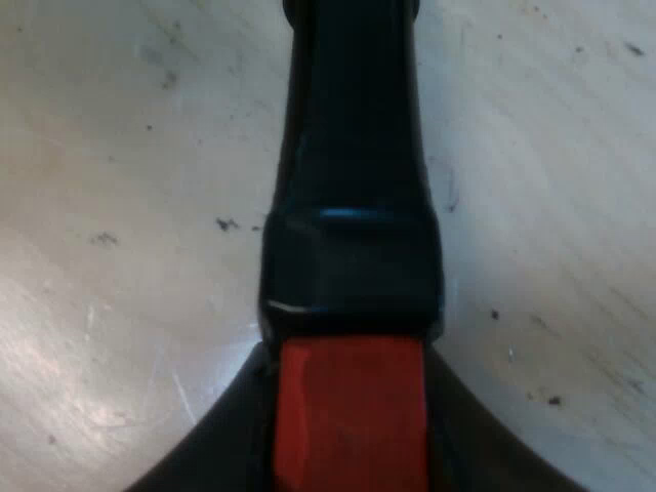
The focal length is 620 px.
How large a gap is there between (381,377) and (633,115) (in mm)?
100

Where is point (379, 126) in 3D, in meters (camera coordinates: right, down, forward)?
(0.007, -0.021, 0.099)

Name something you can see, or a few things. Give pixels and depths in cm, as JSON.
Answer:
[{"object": "handle", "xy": [354, 205], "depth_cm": 9.2}]

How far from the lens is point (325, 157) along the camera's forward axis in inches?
3.79

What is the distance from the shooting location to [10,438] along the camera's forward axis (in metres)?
0.13

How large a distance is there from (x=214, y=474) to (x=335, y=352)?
2.3cm

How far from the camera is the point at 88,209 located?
5.35 inches

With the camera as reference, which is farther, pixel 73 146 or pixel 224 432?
pixel 73 146

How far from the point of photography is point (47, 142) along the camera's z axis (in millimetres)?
138

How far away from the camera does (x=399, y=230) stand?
90mm

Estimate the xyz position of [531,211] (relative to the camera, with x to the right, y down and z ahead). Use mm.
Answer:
(43, -10, 139)

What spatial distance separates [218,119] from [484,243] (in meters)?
0.07

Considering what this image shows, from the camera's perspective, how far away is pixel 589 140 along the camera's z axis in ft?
0.47

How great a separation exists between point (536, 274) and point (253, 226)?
0.06 metres

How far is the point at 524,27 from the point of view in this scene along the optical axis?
0.15 m

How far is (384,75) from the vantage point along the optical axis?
104 millimetres

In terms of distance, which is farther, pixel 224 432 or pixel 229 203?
pixel 229 203

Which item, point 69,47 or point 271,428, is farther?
point 69,47
